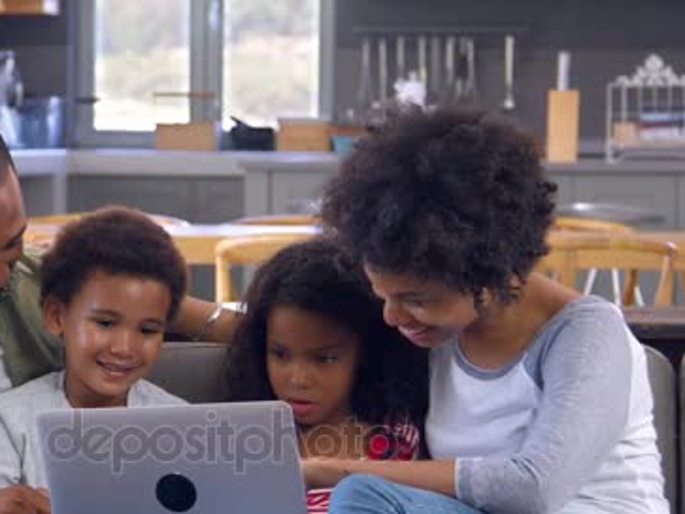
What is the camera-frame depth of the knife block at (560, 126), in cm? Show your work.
Opposite edges: (564, 89), (561, 163)
True span across the view ≈ 27.5 cm
Span in pixels = sqrt((564 - 561)^2 + (163 - 89)^2) = 74 px
Focal length ≈ 1700 px
Depth = focal length * true span / span in pixels = 1700 * 27.5 / 74 = 631.8 cm
